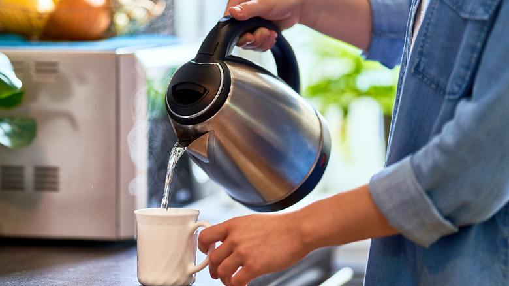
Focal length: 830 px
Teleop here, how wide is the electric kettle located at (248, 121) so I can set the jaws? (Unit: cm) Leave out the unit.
16.2
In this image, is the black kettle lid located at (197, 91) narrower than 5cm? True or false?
false
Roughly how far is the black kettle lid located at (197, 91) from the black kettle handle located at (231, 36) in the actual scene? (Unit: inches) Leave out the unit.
4.3
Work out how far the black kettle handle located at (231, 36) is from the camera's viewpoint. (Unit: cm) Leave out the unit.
108.4
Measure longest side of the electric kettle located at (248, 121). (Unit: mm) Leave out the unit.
236
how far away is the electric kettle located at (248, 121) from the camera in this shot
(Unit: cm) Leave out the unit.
103.8
